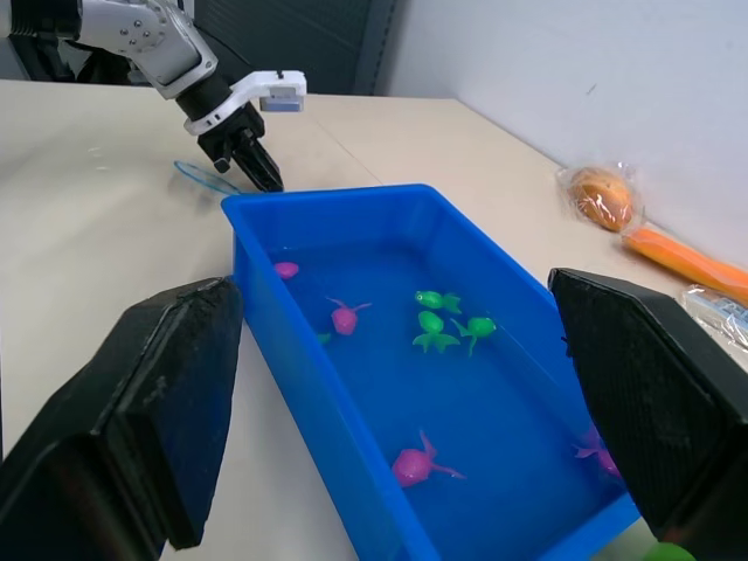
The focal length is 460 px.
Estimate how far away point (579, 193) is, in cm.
64.1
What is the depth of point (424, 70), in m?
0.945
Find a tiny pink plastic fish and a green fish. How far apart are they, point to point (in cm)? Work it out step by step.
Tiny pink plastic fish: at (414, 466), depth ≈ 25.9 cm
Green fish: at (433, 324), depth ≈ 35.0 cm
Gap across the image ≈ 7.5 cm
Depth gap = 35.0 - 25.9 = 9.1 cm
Total distance = sqrt(gap across the image^2 + depth gap^2) = sqrt(7.5^2 + 9.1^2) = 11.8 cm
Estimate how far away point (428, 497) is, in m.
0.255
